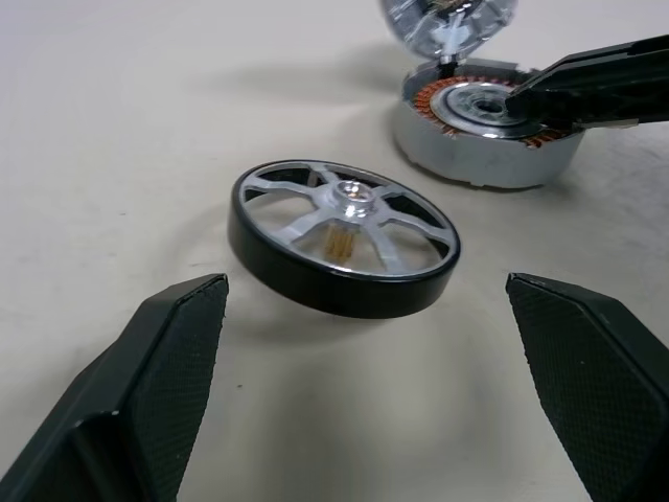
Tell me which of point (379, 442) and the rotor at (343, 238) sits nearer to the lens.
Point (379, 442), it seems.
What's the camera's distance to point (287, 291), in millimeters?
119 mm or so.
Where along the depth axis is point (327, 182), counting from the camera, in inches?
Point (327, 182) sits about 6.3 in away.
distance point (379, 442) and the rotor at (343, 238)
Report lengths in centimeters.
Looks like 6.7 cm.
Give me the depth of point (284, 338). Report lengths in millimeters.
139 mm or so.
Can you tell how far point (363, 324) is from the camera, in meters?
0.143 m from the camera.
